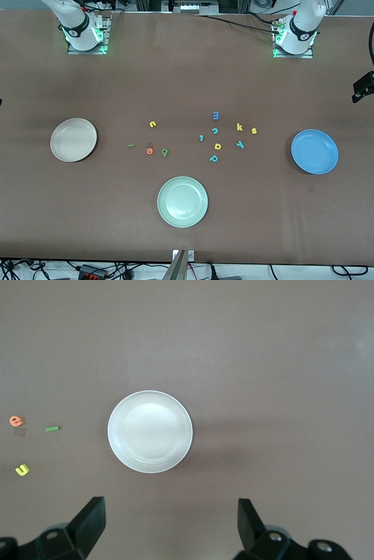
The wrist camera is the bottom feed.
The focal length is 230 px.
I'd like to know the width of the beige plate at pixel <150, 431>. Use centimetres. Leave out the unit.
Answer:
19.8
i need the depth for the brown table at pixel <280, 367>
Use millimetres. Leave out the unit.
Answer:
535
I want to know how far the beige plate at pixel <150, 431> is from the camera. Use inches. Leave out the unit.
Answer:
21.7
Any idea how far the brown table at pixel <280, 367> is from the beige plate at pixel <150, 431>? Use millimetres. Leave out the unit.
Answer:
348
